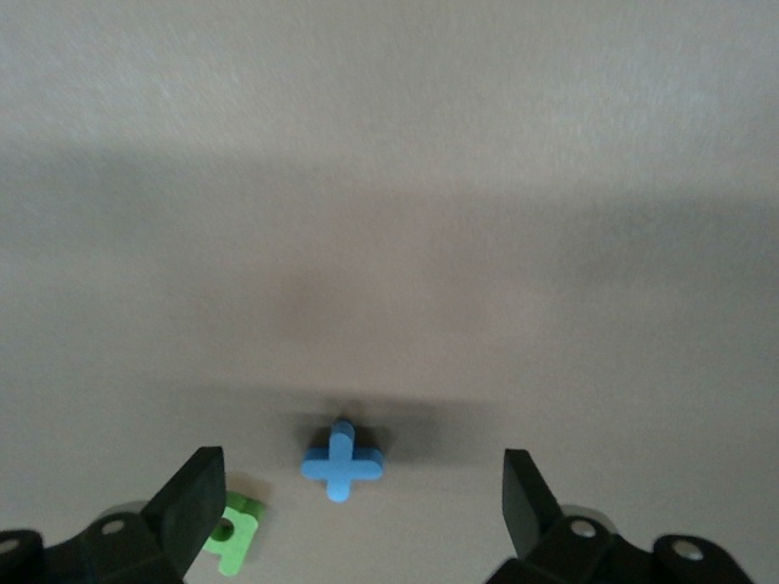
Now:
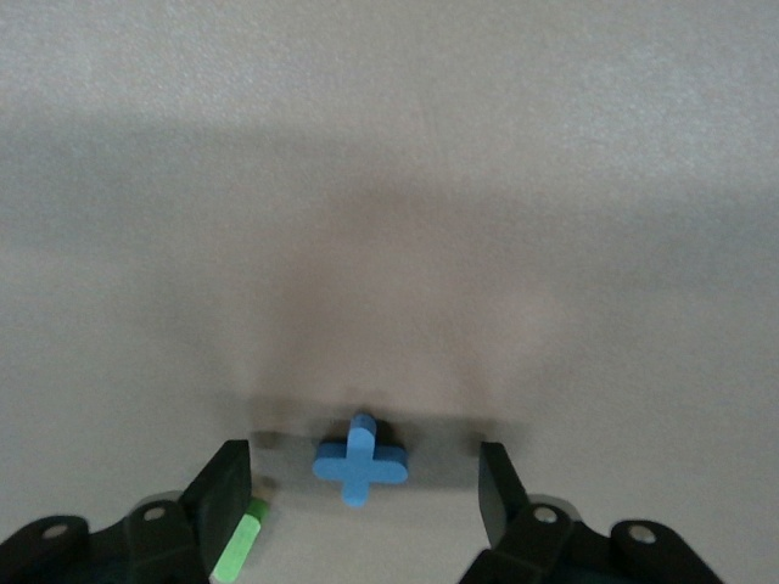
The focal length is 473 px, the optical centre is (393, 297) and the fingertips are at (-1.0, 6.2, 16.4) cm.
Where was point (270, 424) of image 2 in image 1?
[259, 422]
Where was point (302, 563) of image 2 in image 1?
[297, 556]
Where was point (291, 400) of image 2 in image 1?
[280, 400]
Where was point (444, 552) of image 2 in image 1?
[420, 539]
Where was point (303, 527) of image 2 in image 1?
[296, 522]
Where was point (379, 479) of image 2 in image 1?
[359, 477]
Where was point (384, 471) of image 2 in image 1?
[363, 469]
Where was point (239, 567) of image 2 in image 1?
[240, 562]
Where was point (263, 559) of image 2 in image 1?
[261, 553]
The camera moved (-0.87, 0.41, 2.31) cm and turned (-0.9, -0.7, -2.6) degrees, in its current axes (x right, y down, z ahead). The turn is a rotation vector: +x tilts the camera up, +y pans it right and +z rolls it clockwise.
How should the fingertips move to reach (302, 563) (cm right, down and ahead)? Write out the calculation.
Same point in image 1: (297, 556)
Lens distortion: small
With the camera's turn undone = (297, 556) rotated by (0.9, 0.7, 2.6) degrees = (292, 541)
Shift in y = 541 - 563 = -22 px
Pixels from centre = 541 - 297 = 244 px
Depth = (focal length · move down - pixels from centre · move ahead) / shift = (473 · 0.41 - 244 · 2.31) / (-22) = (193.93 - 563.64) / (-22) = -369.71 / (-22) = 16.8 cm
Right of the camera ≈ -3.3 cm
Down from the camera ≈ 9.6 cm
Offset = (right, down, depth) - fingertips = (-3.3, 9.6, 16.8) - (-1.0, 6.2, 16.4) = (-2.3, 3.4, 0.4) cm
Is that point where the fingertips would close? no
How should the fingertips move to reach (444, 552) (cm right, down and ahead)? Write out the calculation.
Same point in image 1: (420, 539)
Lens distortion: small
With the camera's turn undone = (420, 539) rotated by (0.9, 0.7, 2.6) degrees = (415, 531)
Shift in x = 415 - 444 = -29 px
Pixels from centre = 415 - 393 = 22 px
Depth = (focal length · move right - pixels from centre · move ahead) / shift = (473 · (-0.87) - 22 · 2.31) / (-29) = (-411.51 - 50.82) / (-29) = -462.33 / (-29) = 15.9 cm
Right of the camera = (x - centre x) · depth / focal length = (444 - 393) · 15.9 / 473 = 1.7 cm
Down from the camera = (y - centre y) · depth / focal length = (552 - 297) · 15.9 / 473 = 8.6 cm
Offset = (right, down, depth) - fingertips = (1.7, 8.6, 15.9) - (-1.0, 6.2, 16.4) = (2.7, 2.4, -0.5) cm
Is that point where the fingertips would close? no
